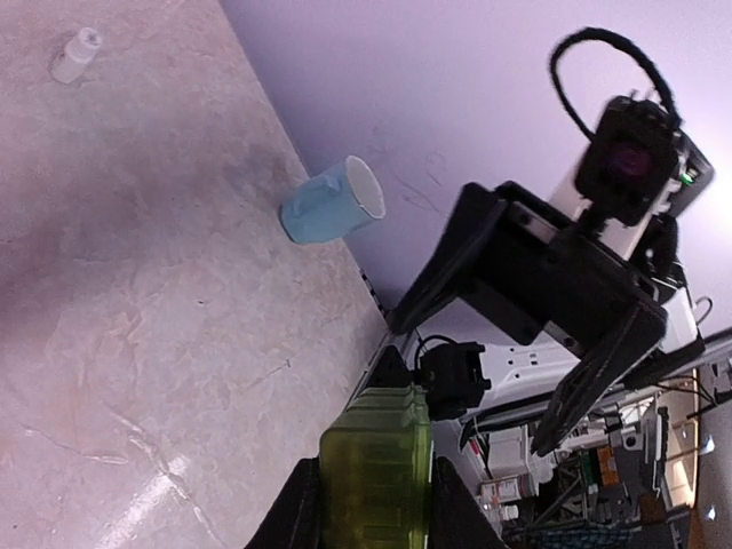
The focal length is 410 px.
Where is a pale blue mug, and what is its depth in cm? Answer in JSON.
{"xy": [336, 203], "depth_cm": 43.4}
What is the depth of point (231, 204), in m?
0.420
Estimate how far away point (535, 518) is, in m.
3.065
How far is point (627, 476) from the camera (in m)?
2.959
